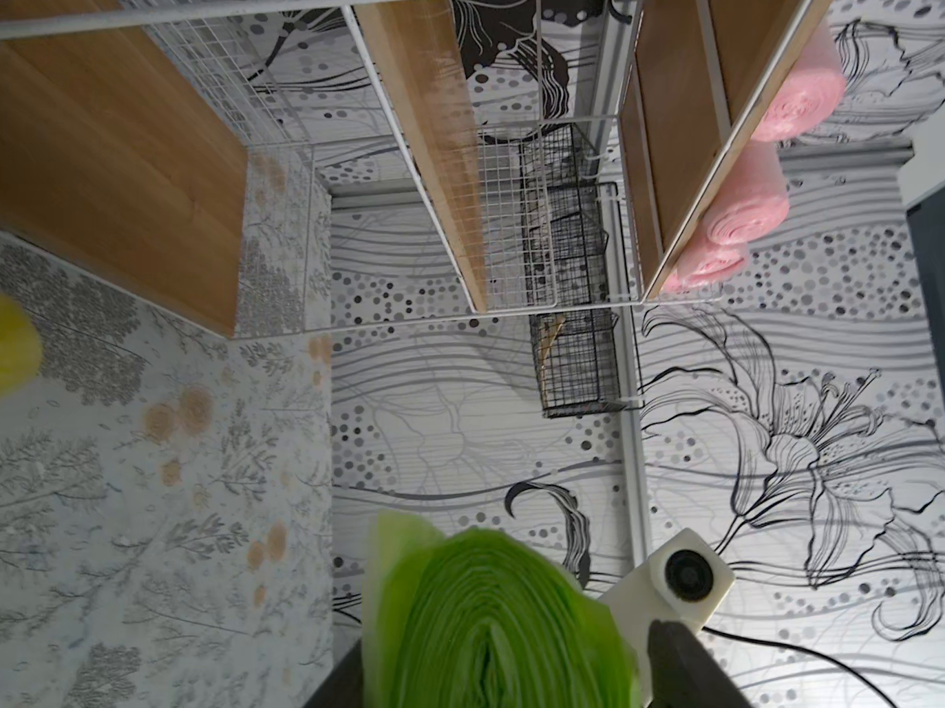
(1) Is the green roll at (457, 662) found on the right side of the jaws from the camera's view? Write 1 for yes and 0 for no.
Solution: 0
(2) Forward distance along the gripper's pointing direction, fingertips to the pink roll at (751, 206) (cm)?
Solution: About 23.9 cm.
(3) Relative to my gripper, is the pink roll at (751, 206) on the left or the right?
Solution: Right.
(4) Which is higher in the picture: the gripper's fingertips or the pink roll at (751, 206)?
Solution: The pink roll at (751, 206).
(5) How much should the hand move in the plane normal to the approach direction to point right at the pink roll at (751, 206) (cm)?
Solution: Right by 14.4 cm, up by 4.7 cm.
